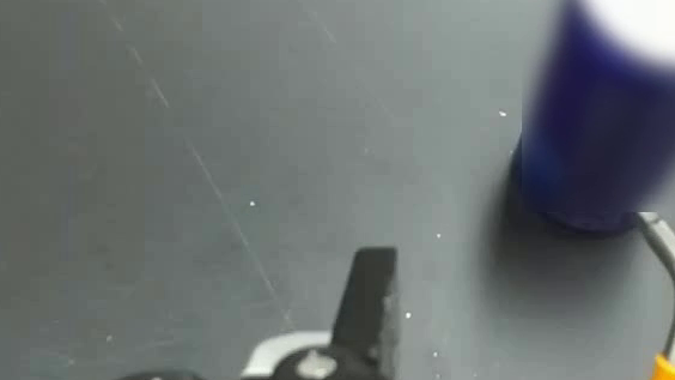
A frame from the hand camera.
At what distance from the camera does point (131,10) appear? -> Around 34 centimetres.
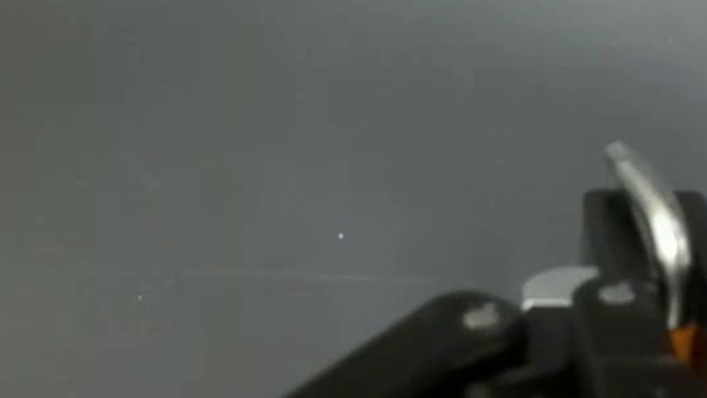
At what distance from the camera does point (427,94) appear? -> Around 26 centimetres.
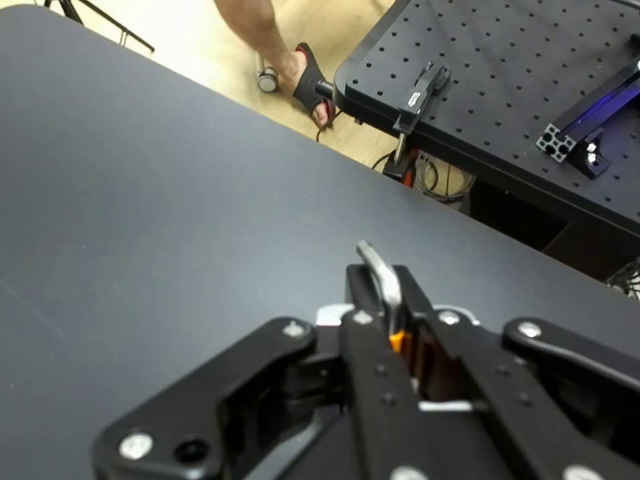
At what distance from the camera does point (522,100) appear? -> Around 53 centimetres.
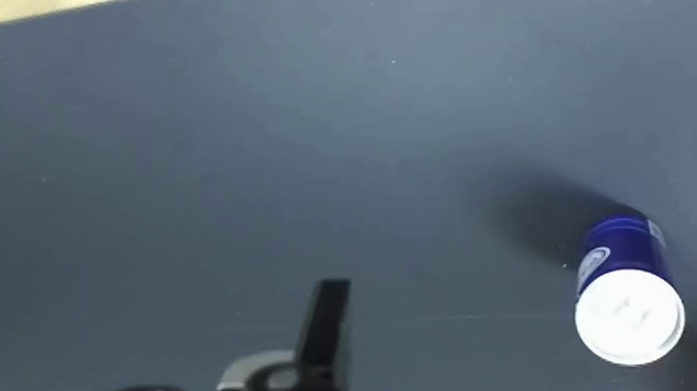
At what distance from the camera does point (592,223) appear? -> Around 46 centimetres.
